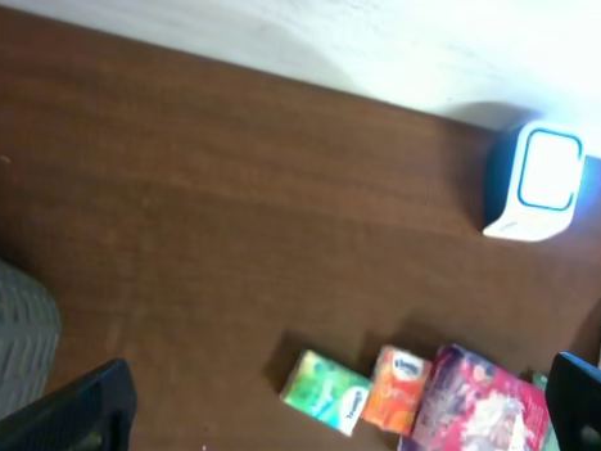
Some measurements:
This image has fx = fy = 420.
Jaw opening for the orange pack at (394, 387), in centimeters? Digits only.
5.0
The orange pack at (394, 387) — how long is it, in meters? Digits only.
0.078
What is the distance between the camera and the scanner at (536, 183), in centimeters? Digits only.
45.6
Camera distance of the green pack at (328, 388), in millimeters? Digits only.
393
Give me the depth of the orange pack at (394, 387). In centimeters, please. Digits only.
41.7
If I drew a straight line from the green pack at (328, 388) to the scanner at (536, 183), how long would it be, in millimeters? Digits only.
309
